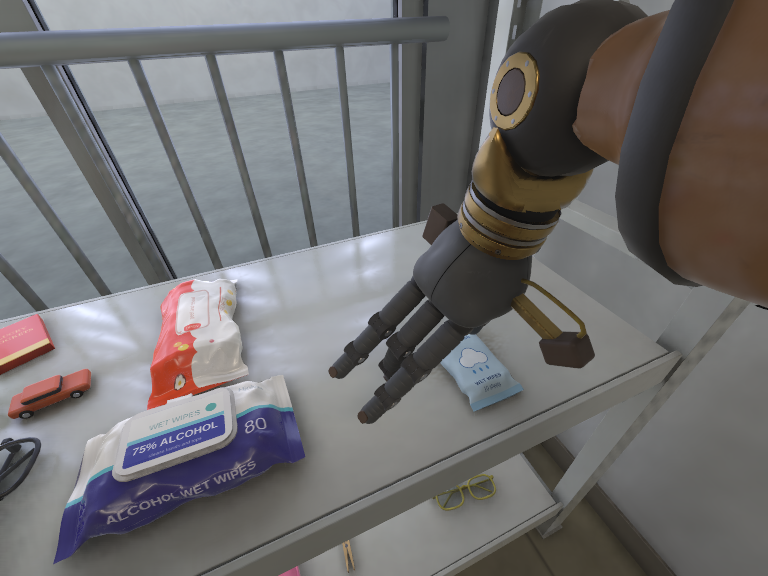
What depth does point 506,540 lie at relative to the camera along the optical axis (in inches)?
26.00

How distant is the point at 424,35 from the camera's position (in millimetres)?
641

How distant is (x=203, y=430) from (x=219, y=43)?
573mm

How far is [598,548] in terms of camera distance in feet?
2.568

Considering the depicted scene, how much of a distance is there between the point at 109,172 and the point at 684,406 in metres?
1.069

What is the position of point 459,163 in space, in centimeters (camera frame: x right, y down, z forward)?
(21.0, -34.7, 93.7)

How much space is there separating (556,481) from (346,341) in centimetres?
82.2

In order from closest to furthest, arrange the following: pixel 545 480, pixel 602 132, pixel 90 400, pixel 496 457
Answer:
pixel 602 132, pixel 496 457, pixel 90 400, pixel 545 480

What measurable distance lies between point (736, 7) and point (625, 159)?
0.034 metres

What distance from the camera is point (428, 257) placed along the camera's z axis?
0.249 meters

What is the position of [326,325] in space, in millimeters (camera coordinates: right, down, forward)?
(-78, 51, 455)

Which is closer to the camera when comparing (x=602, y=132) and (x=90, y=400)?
(x=602, y=132)

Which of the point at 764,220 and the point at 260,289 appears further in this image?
the point at 260,289

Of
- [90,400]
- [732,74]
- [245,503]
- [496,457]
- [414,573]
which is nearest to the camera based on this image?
[732,74]

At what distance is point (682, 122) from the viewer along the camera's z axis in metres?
0.081

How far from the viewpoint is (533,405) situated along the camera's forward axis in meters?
0.353

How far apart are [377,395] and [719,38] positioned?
0.825 ft

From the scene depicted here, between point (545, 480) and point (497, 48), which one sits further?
point (545, 480)

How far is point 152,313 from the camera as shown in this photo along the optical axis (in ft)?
1.594

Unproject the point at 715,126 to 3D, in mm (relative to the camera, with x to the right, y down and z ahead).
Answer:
(74, -36, 75)

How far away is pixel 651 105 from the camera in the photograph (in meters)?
0.085

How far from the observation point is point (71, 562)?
26.0 centimetres
